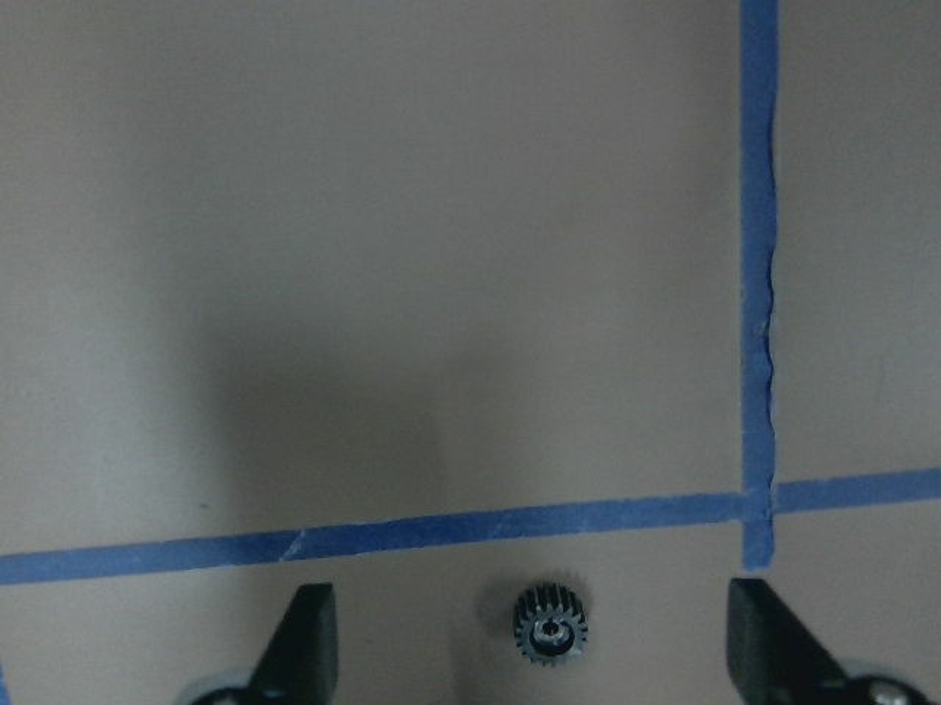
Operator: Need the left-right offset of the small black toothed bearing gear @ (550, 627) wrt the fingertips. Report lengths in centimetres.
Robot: Lining my fingers up with the small black toothed bearing gear @ (550, 627) takes a sideways move of 1.0 centimetres to the right.
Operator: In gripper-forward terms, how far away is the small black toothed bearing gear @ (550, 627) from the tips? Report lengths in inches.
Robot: Counting only the direction the gripper points, the small black toothed bearing gear @ (550, 627) is ahead of the jaw tips by 1.7 inches.
